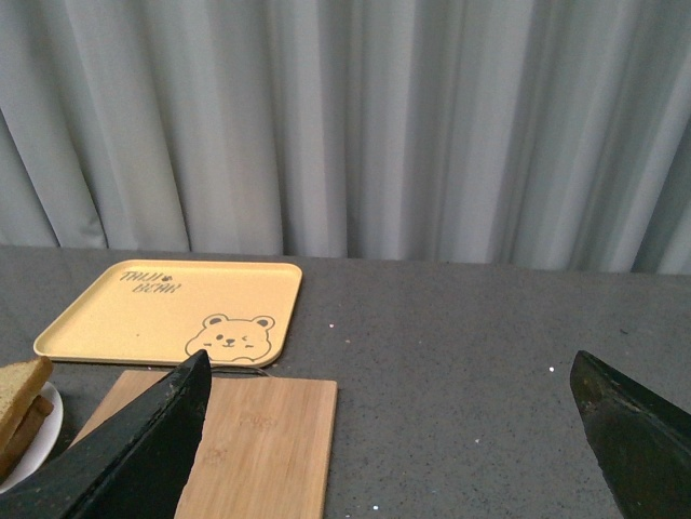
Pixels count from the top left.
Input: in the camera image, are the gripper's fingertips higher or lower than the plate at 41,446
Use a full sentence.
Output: The gripper's fingertips are higher in the camera image.
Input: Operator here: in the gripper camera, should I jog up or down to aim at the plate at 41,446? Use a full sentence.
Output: To point right at the plate at 41,446, the image-frame shift for the gripper is down.
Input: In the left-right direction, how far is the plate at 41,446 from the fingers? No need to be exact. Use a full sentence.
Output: With respect to the gripper tips, the lateral displacement of the plate at 41,446 is 28 centimetres left.
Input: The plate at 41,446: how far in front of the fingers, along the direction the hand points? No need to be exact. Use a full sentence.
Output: The along-axis distance from the fingertips to the plate at 41,446 works out to 18 centimetres.
